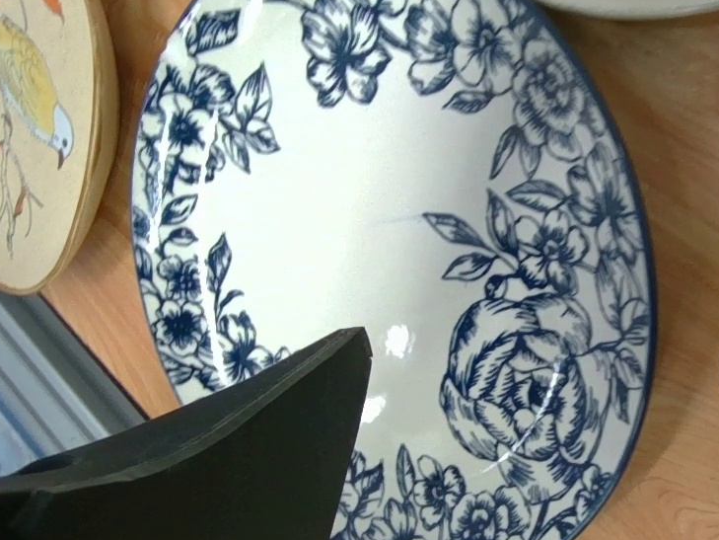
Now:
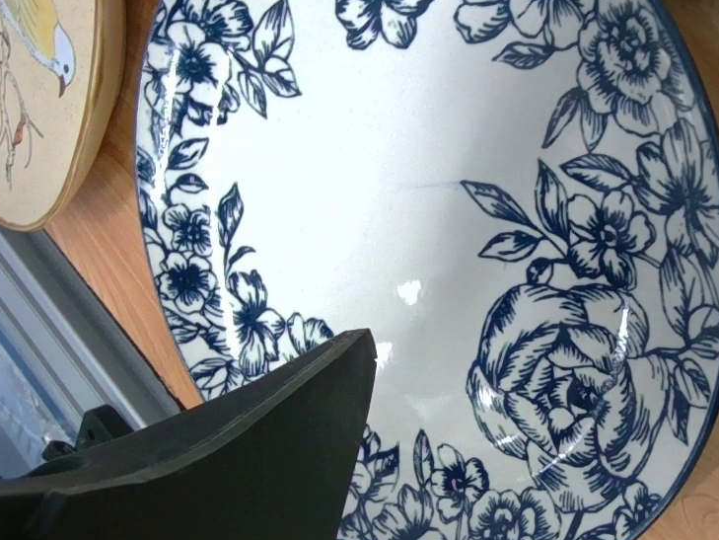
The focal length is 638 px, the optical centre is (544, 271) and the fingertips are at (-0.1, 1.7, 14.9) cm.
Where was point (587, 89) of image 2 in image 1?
[522, 126]
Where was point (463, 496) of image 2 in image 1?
[443, 502]
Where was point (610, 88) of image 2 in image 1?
[541, 123]
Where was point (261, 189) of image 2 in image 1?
[248, 236]
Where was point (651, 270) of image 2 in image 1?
[588, 275]
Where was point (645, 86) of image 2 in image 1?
[568, 119]
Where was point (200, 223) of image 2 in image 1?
[192, 272]
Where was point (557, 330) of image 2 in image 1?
[514, 338]
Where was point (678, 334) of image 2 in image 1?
[614, 328]
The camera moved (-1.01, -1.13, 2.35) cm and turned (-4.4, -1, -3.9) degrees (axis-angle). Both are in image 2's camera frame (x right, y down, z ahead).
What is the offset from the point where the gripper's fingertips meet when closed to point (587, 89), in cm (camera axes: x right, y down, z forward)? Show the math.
Match in image 1: (522, 126)
Lens distortion: small
With the camera's turn undone = (522, 126) rotated by (4.4, 1, 3.9) degrees = (545, 73)
Parallax in x = 545 - 587 = -42 px
Pixels from centre = 545 - 544 = 1 px
Depth = (focal length * move right - pixels from centre * move ahead) / parallax = (638 * (-1.01) - 1 * 2.35) / (-42) = (-644.38 - 2.35) / (-42) = -646.73 / (-42) = 15.4 cm
Right of the camera = (x - centre x) * depth / focal length = (587 - 544) * 15.4 / 638 = 1.0 cm
Down from the camera = (y - centre y) * depth / focal length = (89 - 271) * 15.4 / 638 = -4.4 cm
From the fingertips = (right, down, depth) - fingertips = (1.0, -4.4, 15.4) - (-0.1, 1.7, 14.9) = (1.1, -6.1, 0.5) cm
Between the fingers? no
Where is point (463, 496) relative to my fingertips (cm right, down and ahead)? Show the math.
Match in image 1: (443, 502)
Lens distortion: small
With the camera's turn undone = (443, 502) rotated by (4.4, 1, 3.9) degrees = (443, 441)
Parallax in y = 441 - 496 = -55 px
Pixels from centre = 441 - 271 = 170 px
Depth = (focal length * move down - pixels from centre * move ahead) / parallax = (638 * (-1.13) - 170 * 2.35) / (-55) = (-720.94 - 399.5) / (-55) = -1120.44 / (-55) = 20.4 cm
Right of the camera = (x - centre x) * depth / focal length = (463 - 544) * 20.4 / 638 = -2.6 cm
Down from the camera = (y - centre y) * depth / focal length = (496 - 271) * 20.4 / 638 = 7.2 cm
From the fingertips = (right, down, depth) - fingertips = (-2.6, 7.2, 20.4) - (-0.1, 1.7, 14.9) = (-2.5, 5.5, 5.5) cm
Between the fingers? no
